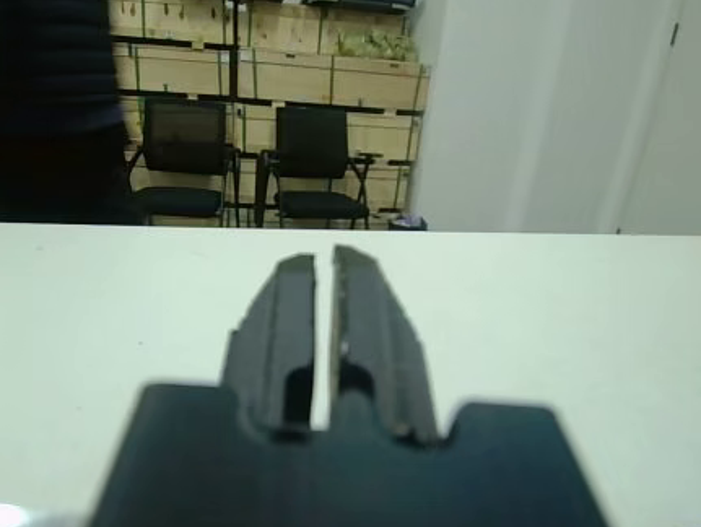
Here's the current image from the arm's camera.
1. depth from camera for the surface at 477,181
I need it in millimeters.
The depth is 2569 mm.
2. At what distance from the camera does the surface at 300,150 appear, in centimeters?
Close to 233.9 cm.
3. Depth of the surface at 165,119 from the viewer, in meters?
Estimated at 2.209 m.
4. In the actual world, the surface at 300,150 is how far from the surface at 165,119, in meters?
approx 0.630 m
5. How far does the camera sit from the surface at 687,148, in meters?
I'd estimate 2.275 m.
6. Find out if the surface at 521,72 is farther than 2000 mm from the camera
yes
